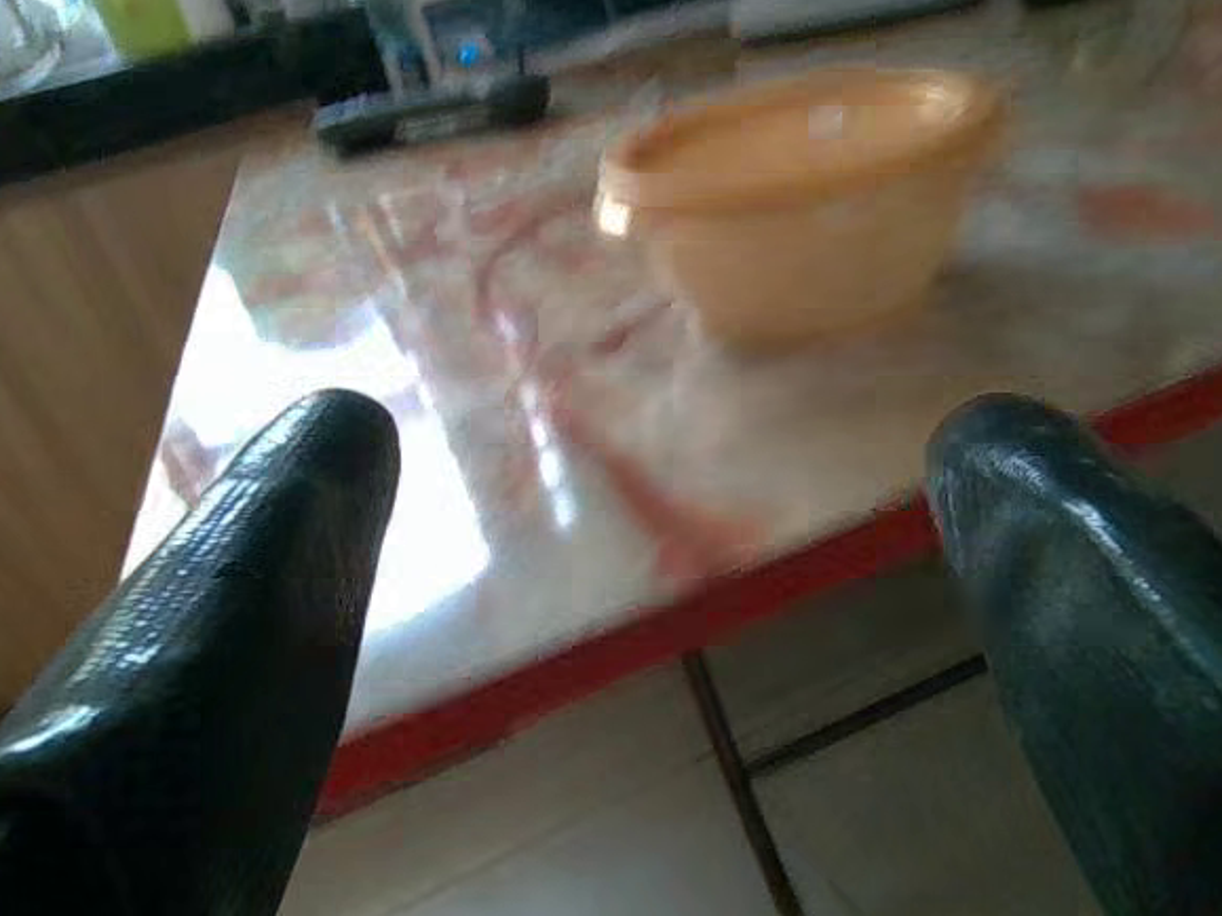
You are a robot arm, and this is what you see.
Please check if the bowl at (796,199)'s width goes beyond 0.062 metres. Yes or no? yes
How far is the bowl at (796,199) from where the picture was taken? 237 millimetres
